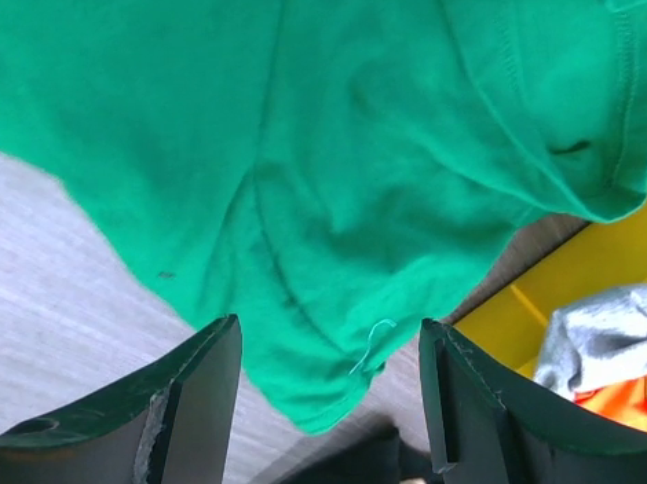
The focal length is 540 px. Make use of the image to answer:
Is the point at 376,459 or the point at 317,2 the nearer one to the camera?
the point at 317,2

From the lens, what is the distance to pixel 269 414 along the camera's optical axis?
280 mm

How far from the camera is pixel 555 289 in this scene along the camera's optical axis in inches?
10.25

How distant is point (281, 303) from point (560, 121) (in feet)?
0.443

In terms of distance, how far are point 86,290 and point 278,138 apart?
0.297 feet

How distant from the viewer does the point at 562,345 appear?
0.218 m

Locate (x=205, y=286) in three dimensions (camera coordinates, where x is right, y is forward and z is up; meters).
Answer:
(-0.042, 0.194, -0.016)

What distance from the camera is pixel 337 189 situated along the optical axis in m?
0.190

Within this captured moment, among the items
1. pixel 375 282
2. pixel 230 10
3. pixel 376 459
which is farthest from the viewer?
pixel 376 459

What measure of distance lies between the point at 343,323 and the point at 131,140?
0.333 feet

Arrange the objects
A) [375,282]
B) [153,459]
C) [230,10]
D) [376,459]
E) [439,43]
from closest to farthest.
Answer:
1. [153,459]
2. [230,10]
3. [439,43]
4. [375,282]
5. [376,459]

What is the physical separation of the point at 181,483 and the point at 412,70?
14.2 cm

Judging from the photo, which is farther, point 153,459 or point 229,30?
point 229,30

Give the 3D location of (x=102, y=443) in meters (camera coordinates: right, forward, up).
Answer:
(-0.027, 0.064, -0.024)

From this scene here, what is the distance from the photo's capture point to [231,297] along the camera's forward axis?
19.8 cm

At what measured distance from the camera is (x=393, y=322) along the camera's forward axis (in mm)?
221

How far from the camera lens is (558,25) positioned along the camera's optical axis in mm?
194

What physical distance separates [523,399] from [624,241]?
0.206 metres

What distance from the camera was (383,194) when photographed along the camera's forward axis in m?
0.198

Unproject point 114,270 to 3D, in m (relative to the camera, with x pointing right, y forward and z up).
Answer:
(-0.075, 0.196, -0.010)

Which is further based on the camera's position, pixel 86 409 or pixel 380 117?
pixel 380 117

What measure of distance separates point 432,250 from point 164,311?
0.108 m

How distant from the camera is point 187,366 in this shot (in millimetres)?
104
